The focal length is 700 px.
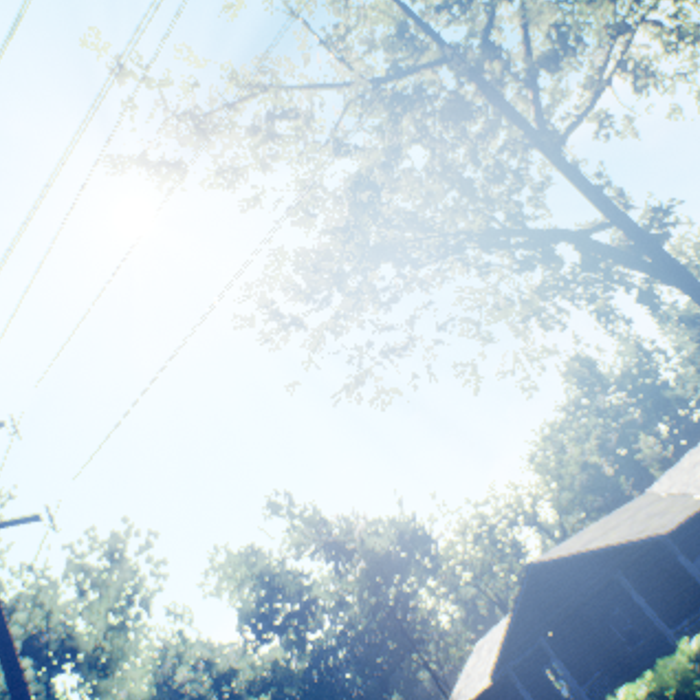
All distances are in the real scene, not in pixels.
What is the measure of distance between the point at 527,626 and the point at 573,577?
3.45 metres

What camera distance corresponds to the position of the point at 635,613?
32.3 meters

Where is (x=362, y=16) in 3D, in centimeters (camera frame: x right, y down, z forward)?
(28, -810, 1629)

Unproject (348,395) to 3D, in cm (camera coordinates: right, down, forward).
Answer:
(-5, 119, 2090)

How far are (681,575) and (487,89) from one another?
74.9 ft

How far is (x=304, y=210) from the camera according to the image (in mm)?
17582

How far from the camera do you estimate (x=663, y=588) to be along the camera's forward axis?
3116 centimetres

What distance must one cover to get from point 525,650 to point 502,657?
1.26m

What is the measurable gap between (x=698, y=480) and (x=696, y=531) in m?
2.10

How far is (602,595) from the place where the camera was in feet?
109

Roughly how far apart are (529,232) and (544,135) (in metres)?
4.53

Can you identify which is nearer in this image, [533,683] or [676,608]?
[676,608]

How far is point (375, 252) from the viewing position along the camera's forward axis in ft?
65.9

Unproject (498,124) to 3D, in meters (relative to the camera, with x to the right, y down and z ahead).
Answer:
(4.28, -6.63, 19.91)

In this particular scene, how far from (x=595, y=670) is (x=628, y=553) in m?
10.4

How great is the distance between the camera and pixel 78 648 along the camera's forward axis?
85.1ft

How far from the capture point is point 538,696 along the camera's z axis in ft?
120

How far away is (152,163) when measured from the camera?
20.1 meters

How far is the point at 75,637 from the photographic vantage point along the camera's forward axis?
26019 millimetres
